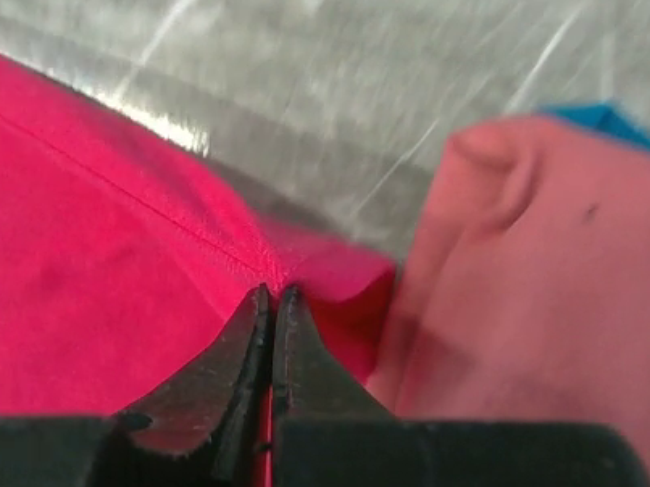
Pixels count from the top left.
Prompt: Pick the farther one: the surface at (x=133, y=81) or the surface at (x=325, y=400).
Response: It's the surface at (x=133, y=81).

Prompt: Find the depth of the surface at (x=554, y=36).
Response: It's about 21.8 centimetres away.

Prompt: Tell me if the surface at (x=445, y=163) is beyond 10 centimetres from the camera. True or false?
Response: true

